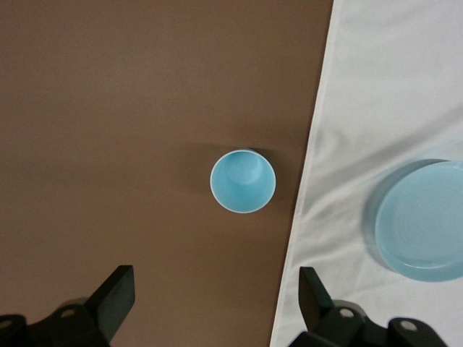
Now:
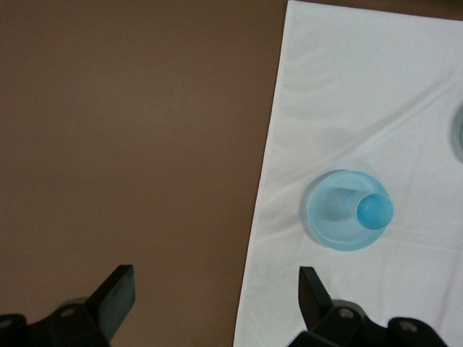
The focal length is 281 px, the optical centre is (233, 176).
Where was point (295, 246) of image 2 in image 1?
[352, 271]
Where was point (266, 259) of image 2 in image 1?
hidden
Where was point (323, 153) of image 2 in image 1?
[403, 134]
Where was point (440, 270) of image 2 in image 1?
out of view
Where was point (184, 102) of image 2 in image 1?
[179, 57]
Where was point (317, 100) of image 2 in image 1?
[400, 46]
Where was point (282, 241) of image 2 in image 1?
[332, 265]
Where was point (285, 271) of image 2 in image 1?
hidden
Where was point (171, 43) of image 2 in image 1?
out of view
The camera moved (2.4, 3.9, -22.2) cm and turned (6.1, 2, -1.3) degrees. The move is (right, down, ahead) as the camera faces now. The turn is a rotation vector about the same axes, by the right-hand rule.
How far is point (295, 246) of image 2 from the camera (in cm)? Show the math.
In image 1: (352, 271)
Lens distortion: small
With the camera's turn undone = (352, 271) rotated by (-6.1, -2, 1.3) degrees = (343, 307)
Parallax in y = 307 - 246 = 61 px
Pixels from centre = 307 - 176 = 131 px
Depth = (focal length * move down - pixels from centre * move ahead) / parallax = (281 * 3.9 - 131 * (-22.2)) / 61 = (1095.9 - (-2908.2)) / 61 = 4004.1 / 61 = 65.6 cm
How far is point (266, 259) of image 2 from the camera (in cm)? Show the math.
In image 1: hidden, so can't triangulate
Depth ~ 65.6 cm
